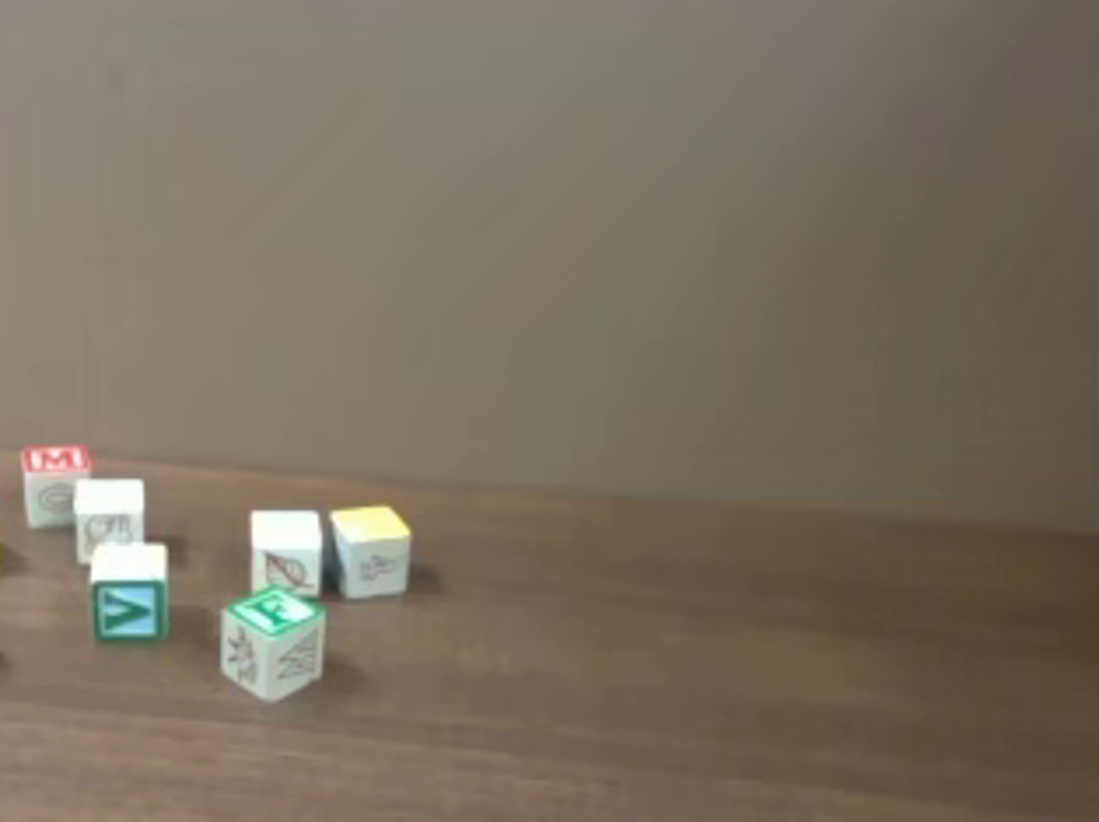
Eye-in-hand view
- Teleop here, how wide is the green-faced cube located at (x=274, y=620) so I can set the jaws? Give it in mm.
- Looks like 40 mm.
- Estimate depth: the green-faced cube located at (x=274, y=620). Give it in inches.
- Somewhere near 17.1 in.
